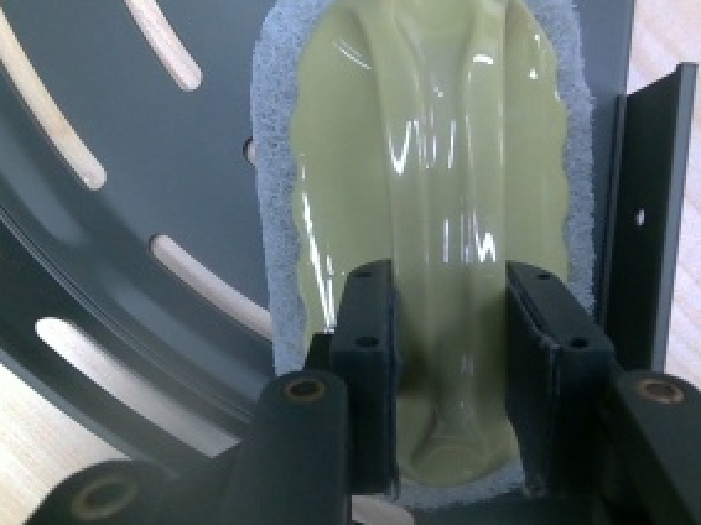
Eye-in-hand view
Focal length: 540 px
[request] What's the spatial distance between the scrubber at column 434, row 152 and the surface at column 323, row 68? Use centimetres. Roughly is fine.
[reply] 3 centimetres.
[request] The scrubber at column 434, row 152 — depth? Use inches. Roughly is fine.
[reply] 4 inches.
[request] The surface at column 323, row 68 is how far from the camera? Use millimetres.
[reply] 107 millimetres.
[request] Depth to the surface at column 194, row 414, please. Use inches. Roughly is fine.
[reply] 7 inches.
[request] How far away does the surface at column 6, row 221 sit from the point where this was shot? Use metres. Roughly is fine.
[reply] 0.17 metres.
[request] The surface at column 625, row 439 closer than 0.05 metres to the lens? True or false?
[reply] False.
